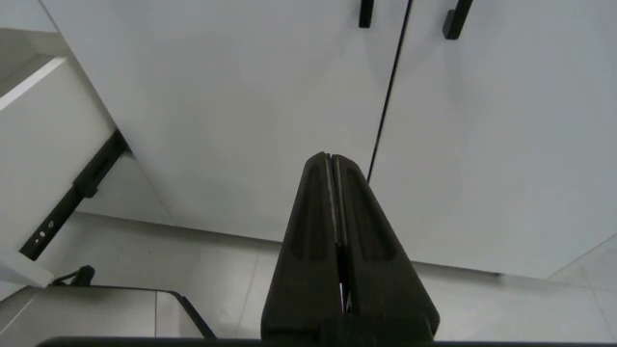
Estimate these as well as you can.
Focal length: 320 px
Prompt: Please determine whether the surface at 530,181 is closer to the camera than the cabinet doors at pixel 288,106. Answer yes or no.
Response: no

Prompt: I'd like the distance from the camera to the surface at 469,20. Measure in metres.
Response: I'd estimate 0.307m.

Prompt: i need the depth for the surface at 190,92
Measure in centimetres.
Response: It's roughly 41.1cm from the lens.

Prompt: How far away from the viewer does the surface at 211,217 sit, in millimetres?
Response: Its depth is about 659mm.

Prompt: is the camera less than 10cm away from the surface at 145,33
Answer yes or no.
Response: no

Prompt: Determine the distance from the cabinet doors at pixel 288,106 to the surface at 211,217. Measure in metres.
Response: Somewhere around 0.351m.

